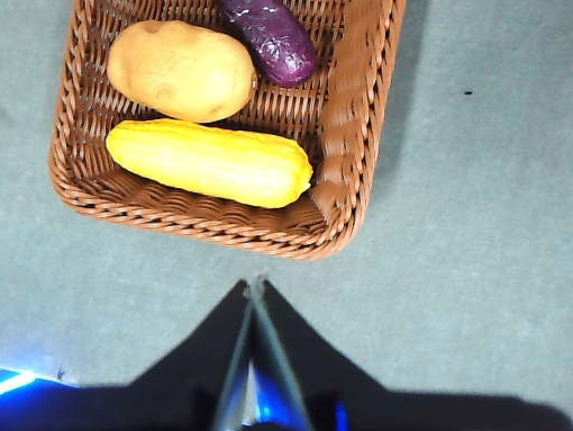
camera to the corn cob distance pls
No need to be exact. 31 cm
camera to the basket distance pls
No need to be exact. 30 cm
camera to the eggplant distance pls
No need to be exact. 30 cm
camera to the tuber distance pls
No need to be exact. 29 cm
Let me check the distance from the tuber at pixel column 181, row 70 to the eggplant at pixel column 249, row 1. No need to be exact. 6 cm
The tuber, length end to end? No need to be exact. 9 cm
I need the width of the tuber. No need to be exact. 6 cm
